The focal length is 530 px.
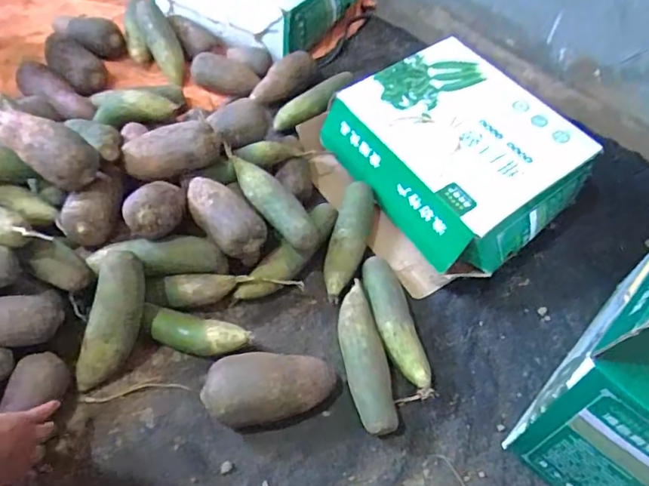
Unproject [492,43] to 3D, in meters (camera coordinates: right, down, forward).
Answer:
(0.360, -0.428, 1.141)

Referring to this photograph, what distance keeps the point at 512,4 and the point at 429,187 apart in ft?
1.756

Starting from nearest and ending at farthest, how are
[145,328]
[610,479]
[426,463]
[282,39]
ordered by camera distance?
[610,479] < [426,463] < [145,328] < [282,39]

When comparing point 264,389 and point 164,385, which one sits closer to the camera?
point 264,389

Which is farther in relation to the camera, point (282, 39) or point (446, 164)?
point (282, 39)

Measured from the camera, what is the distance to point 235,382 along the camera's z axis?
0.641 m

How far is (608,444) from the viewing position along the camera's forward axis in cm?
52.3

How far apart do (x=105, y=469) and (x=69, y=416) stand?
84 mm

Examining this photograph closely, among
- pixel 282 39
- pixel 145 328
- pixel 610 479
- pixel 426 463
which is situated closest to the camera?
pixel 610 479

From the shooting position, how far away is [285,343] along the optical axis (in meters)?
0.756

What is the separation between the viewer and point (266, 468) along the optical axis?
66.1 centimetres

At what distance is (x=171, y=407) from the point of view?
0.695 m

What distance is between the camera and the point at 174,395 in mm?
703

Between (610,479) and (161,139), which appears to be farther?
(161,139)

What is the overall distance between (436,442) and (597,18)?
0.799 meters

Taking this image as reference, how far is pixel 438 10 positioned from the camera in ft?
3.880

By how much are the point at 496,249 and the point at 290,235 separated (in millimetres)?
297

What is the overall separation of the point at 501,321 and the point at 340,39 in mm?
686

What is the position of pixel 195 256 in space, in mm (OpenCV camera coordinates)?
(-182, 19, 747)

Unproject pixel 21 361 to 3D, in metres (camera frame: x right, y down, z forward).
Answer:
(-0.371, 0.145, 0.651)

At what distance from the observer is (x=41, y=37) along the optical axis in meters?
1.062

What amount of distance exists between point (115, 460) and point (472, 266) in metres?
0.549

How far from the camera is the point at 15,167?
718 millimetres
